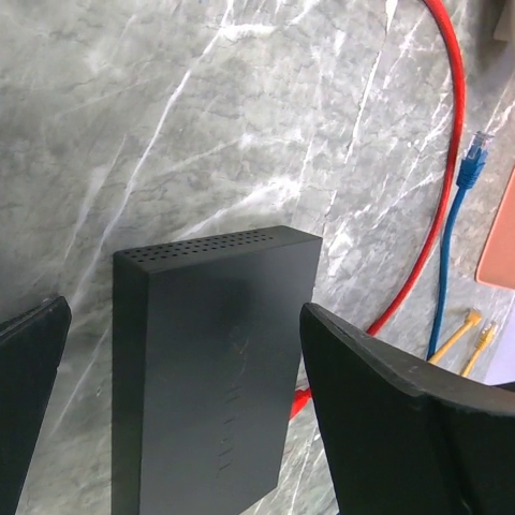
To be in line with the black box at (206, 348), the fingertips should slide 10 millimeters to the right.
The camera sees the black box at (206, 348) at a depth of 172 millimeters.
